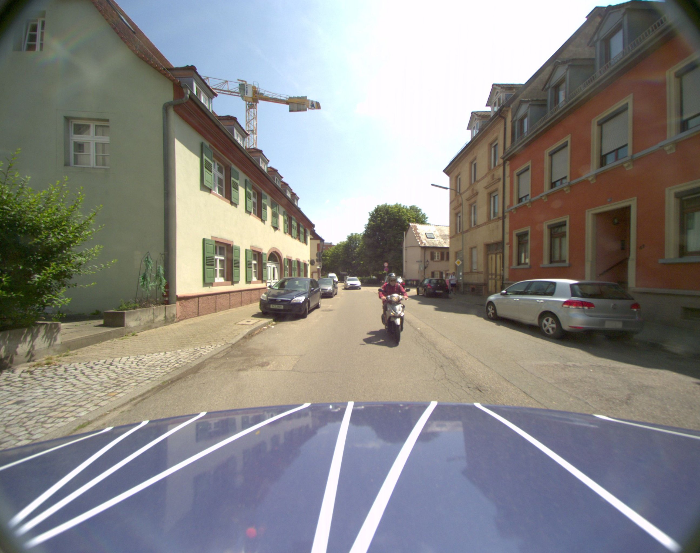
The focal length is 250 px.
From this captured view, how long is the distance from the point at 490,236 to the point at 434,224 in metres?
22.3

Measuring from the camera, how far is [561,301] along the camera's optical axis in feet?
19.2

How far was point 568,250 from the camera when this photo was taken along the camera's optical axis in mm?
10178

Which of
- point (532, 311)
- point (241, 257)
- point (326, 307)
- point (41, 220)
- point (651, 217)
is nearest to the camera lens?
point (41, 220)

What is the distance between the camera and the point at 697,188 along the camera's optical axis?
629cm

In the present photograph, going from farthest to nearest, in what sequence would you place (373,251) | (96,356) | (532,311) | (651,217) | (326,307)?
(373,251) > (326,307) > (651,217) > (532,311) > (96,356)

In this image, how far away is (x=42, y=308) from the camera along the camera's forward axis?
396 cm

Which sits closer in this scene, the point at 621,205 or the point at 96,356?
the point at 96,356

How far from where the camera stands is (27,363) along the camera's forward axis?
401 cm

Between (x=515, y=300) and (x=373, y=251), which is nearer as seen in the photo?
(x=515, y=300)

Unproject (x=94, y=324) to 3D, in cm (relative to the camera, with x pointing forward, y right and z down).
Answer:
(644, -674, 118)

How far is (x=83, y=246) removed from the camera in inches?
184

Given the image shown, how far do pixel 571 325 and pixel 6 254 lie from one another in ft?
33.9

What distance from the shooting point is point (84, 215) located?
278 inches

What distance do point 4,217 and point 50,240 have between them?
21.3 inches

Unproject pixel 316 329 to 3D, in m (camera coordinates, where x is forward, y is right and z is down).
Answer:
(7.88, -1.11, 1.60)

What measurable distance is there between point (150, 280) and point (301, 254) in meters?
15.5

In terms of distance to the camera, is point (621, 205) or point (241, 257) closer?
point (621, 205)

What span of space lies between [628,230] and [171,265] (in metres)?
15.8

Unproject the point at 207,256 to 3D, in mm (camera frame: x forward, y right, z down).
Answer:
(8869, -5197, -806)

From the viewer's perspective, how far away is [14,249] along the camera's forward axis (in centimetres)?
373

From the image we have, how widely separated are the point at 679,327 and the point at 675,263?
1.74 m

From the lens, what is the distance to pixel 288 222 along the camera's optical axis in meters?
19.4
